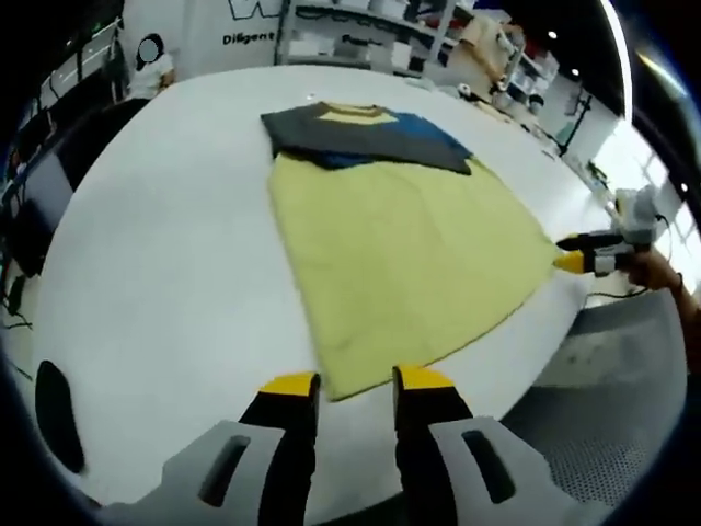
closest between point (268,310) and the shirt near (404,258)	Point (268,310)
Euclidean distance point (452,375) to the shirt near (404,258)	9.8 cm
point-to-point distance point (422,318)–point (205,357)	14.6 cm
